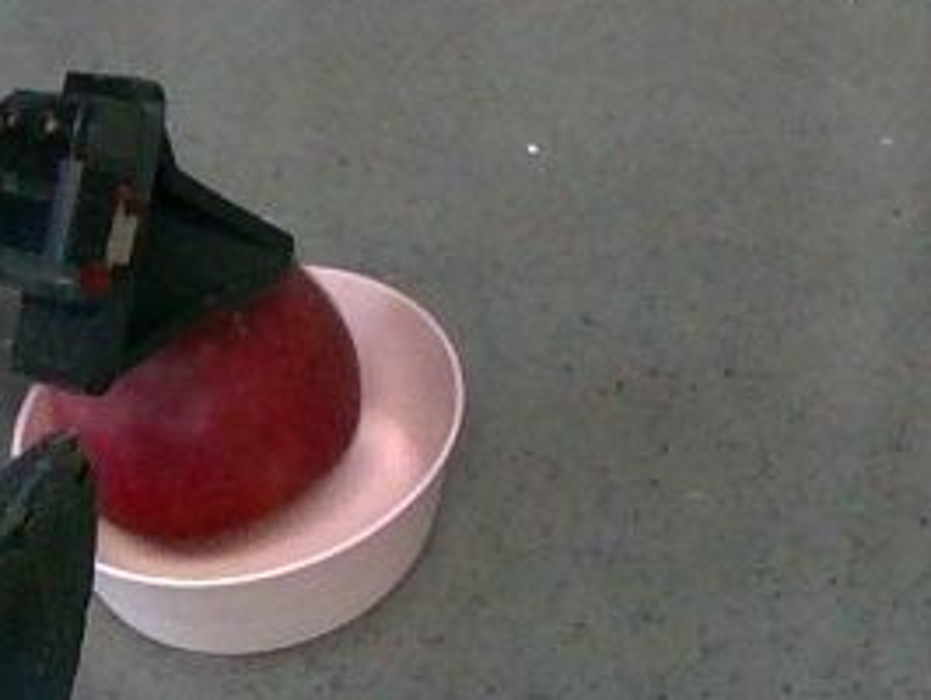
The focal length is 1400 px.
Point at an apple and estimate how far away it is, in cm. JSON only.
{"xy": [243, 414], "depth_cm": 34.5}
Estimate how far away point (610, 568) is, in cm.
38.3
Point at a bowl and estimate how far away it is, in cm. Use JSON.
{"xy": [288, 579], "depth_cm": 34.1}
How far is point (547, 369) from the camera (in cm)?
45.2
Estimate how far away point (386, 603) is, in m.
0.374
